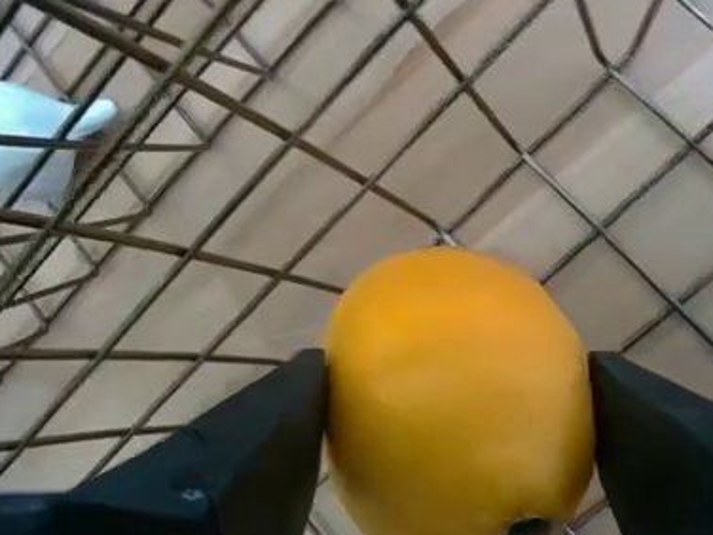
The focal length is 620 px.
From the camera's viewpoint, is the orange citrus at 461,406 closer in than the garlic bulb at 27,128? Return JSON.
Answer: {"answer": true}
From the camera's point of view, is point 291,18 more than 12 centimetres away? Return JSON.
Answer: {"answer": true}
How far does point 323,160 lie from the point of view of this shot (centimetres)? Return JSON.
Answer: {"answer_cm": 16}
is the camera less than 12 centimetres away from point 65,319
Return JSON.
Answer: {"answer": false}
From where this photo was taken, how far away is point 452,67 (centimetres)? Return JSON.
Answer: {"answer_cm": 15}
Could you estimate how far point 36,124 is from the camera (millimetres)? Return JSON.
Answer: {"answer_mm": 191}
